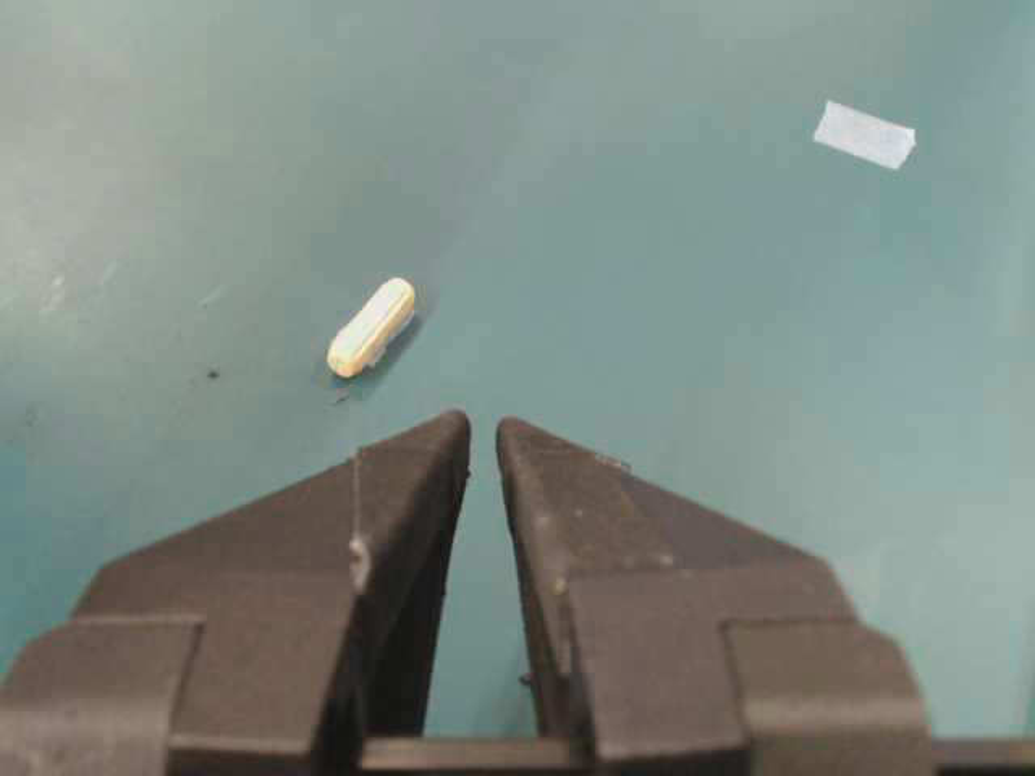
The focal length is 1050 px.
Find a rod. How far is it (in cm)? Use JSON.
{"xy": [374, 328], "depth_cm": 22.4}
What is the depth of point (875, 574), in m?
0.220
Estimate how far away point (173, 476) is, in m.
0.203
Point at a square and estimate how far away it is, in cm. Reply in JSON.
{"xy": [866, 133], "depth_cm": 29.6}
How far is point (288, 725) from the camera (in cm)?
7.8
